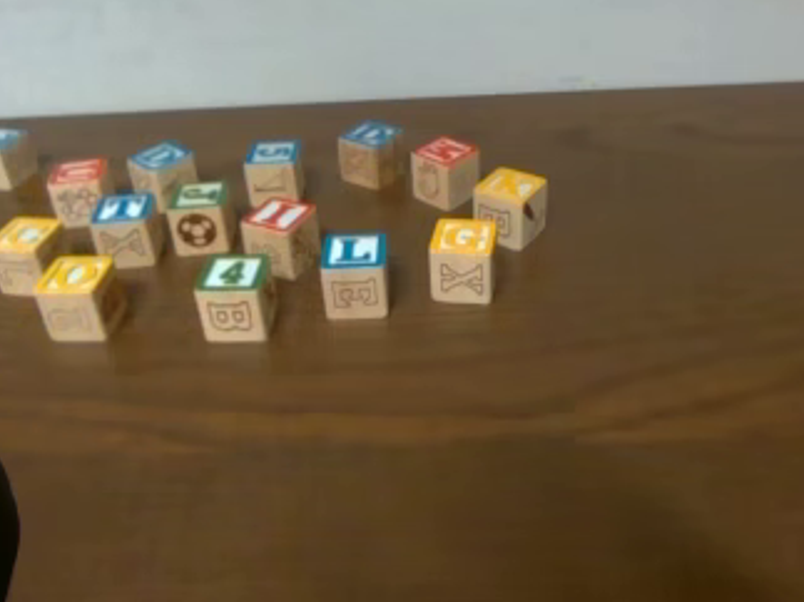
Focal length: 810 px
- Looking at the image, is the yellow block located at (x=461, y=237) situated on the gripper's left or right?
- Looks like right.
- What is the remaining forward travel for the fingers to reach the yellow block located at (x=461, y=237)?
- 28.5 cm along the approach axis.
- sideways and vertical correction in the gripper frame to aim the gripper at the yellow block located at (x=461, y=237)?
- The gripper should go 2.4 cm to the right and 10.1 cm down.
